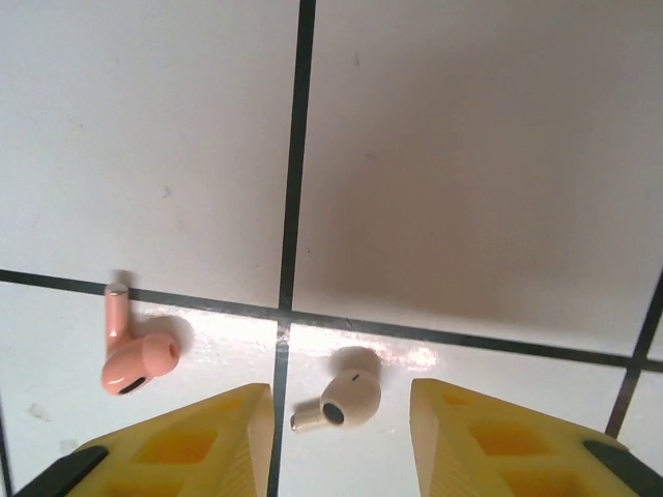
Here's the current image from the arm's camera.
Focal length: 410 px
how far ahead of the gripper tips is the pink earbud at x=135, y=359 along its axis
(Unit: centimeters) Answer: About 2 cm.
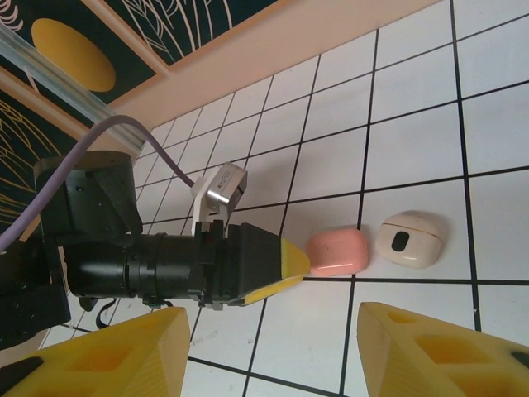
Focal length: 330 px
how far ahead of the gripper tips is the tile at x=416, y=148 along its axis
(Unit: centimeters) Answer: About 27 cm.
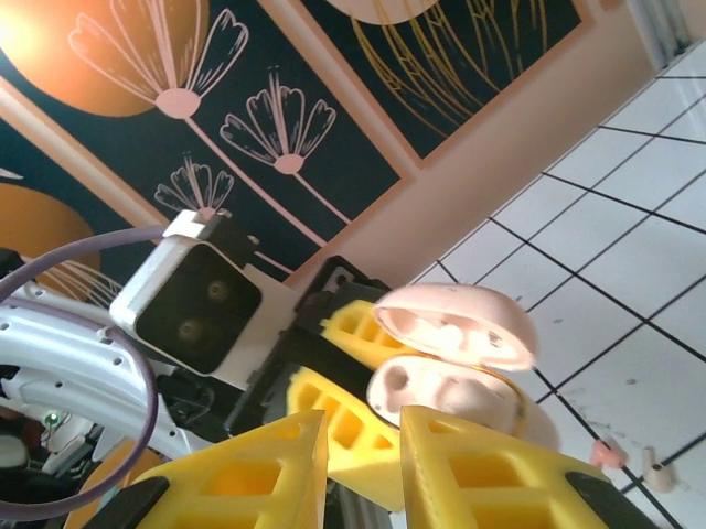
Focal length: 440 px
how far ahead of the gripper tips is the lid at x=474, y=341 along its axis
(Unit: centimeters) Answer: About 3 cm.
